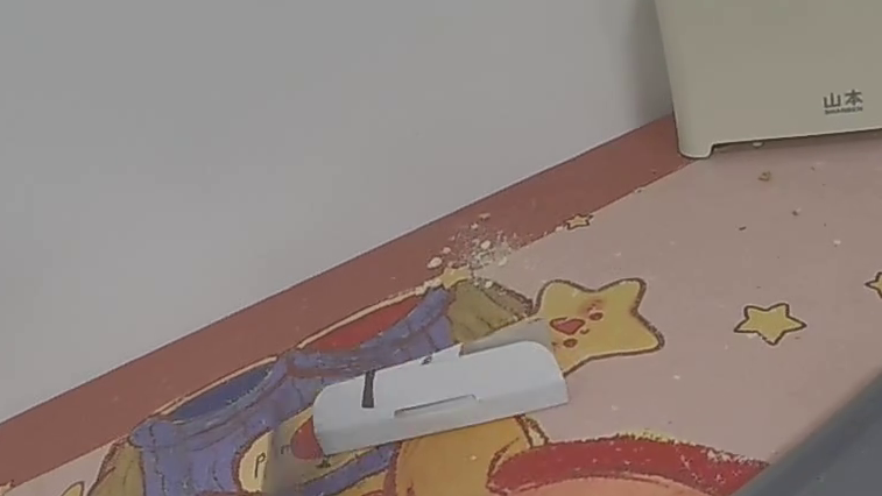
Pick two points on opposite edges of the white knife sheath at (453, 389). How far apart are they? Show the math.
Real size ≈ 11.3 cm
Endpoints: (314, 420), (557, 366)
Size in pixels = √((557 - 314)² + (420 - 366)²) = 249 px
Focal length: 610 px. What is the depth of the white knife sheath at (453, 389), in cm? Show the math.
Depth = focal length · real size / size in pixels = 610 · 11.3 / 249 = 27.7 cm
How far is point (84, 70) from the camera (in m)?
0.363
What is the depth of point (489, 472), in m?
0.233
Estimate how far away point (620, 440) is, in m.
0.219
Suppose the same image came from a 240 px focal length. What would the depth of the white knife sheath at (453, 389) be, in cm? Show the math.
Depth = focal length · real size / size in pixels = 240 · 11.3 / 249 = 10.9 cm
